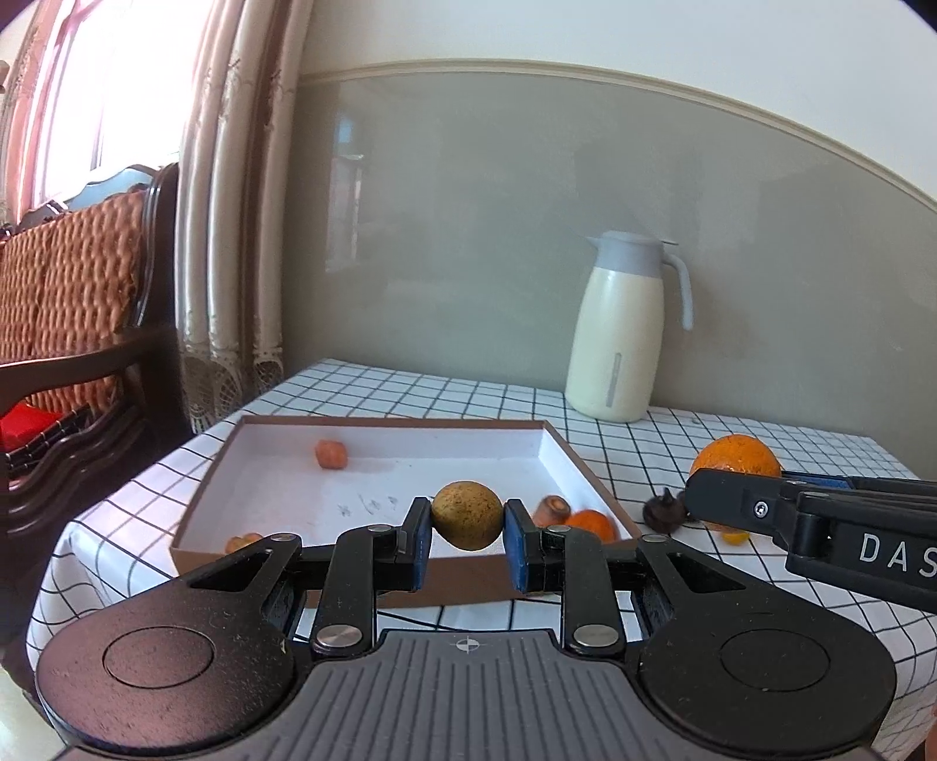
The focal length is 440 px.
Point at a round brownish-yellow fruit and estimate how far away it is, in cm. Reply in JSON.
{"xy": [467, 514], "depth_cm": 13.7}
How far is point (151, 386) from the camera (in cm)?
65.7
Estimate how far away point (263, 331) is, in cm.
69.5
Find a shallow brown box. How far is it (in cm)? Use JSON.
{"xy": [439, 582], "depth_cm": 26.3}
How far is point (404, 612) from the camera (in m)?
0.263
